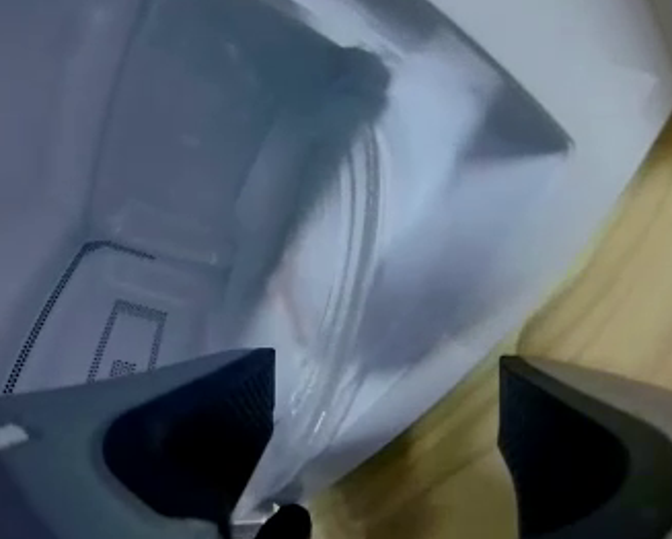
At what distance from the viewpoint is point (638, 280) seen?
0.238 feet

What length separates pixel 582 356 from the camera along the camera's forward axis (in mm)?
86

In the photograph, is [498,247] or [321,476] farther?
[321,476]

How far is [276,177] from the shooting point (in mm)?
269

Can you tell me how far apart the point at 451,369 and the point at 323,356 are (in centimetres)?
7.1

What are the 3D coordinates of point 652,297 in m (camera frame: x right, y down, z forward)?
(0.096, 0.014, 0.068)

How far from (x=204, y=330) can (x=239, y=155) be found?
180 millimetres

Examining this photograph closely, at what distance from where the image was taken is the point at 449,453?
125 mm

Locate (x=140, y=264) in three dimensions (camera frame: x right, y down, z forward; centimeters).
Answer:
(-21.5, 0.1, 32.7)

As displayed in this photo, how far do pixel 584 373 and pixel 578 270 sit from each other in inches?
1.85

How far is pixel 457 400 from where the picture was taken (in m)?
0.13

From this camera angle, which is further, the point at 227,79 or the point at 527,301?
the point at 227,79

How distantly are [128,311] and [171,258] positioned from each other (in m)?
0.08

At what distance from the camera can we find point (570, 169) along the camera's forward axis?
0.189 feet

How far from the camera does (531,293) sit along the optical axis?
0.283 feet

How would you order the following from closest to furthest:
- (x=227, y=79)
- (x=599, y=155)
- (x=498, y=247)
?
1. (x=599, y=155)
2. (x=498, y=247)
3. (x=227, y=79)

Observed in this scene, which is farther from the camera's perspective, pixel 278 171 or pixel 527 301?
pixel 278 171

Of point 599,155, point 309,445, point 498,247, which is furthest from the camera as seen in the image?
point 309,445

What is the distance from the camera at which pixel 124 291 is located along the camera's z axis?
1.000 feet

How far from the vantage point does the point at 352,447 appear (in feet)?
0.47

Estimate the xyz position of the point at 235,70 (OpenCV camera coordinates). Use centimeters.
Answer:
(-9.3, -16.6, 23.3)

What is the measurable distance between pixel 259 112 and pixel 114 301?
23.5cm

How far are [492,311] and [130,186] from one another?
337 mm
